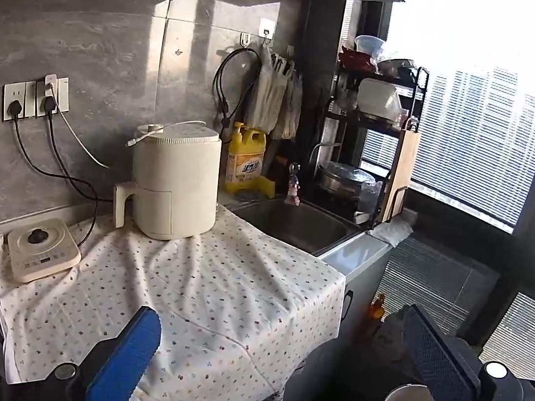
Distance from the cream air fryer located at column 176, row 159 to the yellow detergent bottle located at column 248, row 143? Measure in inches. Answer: 16.6 inches
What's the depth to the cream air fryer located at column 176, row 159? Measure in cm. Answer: 63.4 centimeters
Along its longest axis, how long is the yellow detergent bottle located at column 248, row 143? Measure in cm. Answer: 21.7 centimeters
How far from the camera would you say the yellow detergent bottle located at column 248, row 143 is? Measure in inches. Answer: 40.0 inches
